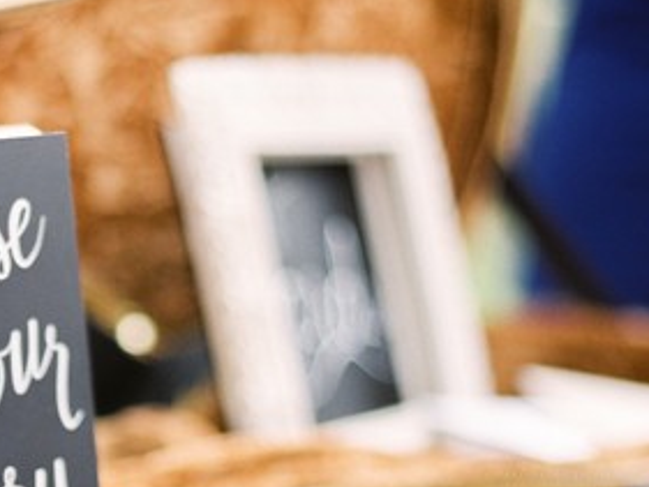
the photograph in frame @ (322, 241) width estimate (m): 0.15
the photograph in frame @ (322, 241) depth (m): 1.68
